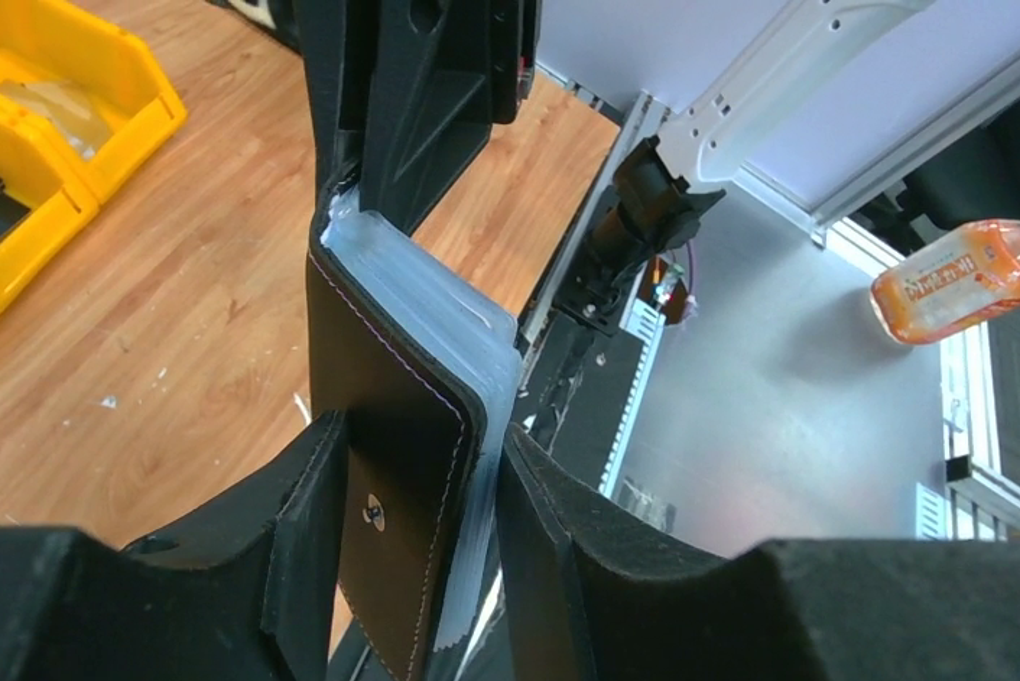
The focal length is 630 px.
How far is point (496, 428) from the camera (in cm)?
11.8
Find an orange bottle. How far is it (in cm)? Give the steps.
Location: (961, 281)
Edge pixels: (941, 239), (977, 323)
Size in the image = √((977 − 941)² + (323 − 239)²) = 91 px
Actual size ≈ 10.4 cm
Depth = focal length × actual size / size in the image = 630 × 10.4 / 91 = 72.0 cm
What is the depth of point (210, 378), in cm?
46.7
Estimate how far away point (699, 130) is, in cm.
50.2
